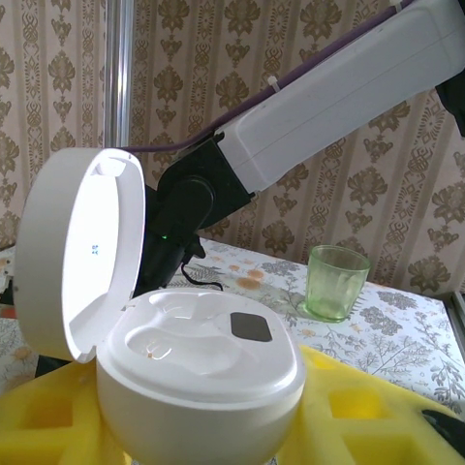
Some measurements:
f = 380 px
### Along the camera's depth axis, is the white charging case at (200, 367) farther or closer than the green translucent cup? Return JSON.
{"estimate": "closer"}

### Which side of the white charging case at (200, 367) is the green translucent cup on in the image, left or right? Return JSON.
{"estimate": "right"}

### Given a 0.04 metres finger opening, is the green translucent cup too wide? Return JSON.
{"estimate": true}

